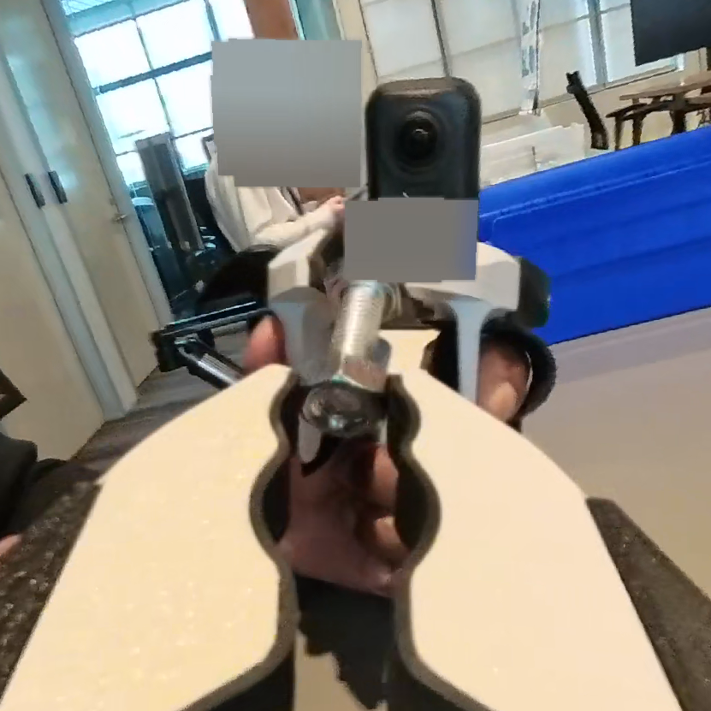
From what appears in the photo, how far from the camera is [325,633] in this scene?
0.269m

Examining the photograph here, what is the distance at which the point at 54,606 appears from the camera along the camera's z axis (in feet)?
0.235

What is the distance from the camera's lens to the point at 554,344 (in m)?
0.520

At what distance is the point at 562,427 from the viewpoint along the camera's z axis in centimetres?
38.9

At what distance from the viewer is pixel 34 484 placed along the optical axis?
1.352ft

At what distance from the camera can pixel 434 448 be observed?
3.91 inches

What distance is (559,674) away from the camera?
66mm
